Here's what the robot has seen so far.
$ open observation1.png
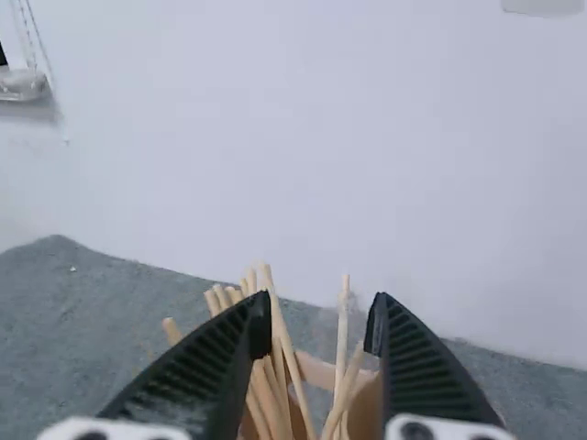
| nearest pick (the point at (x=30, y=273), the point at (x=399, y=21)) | The point at (x=399, y=21) |
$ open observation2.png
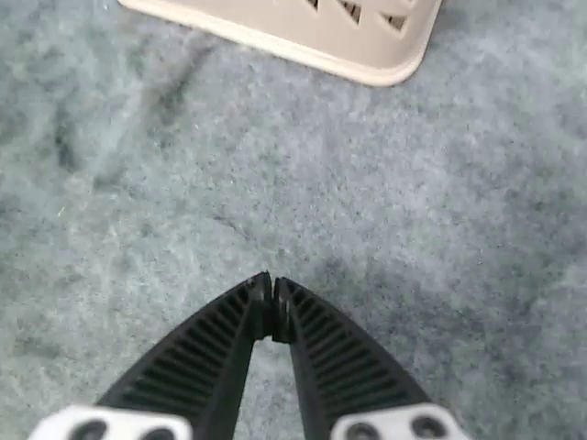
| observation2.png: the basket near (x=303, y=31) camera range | 6.4 inches |
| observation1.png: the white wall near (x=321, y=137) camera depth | 16.5 inches |
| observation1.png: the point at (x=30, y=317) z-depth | 19.3 inches |
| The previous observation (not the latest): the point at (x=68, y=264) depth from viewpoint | 22.5 inches |
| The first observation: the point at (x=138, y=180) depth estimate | 22.4 inches |
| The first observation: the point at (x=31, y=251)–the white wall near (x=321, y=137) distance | 18.5 inches |
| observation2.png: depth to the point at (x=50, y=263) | 6.2 inches |
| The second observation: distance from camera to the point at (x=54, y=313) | 6.0 inches |
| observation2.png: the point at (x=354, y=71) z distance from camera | 6.7 inches |
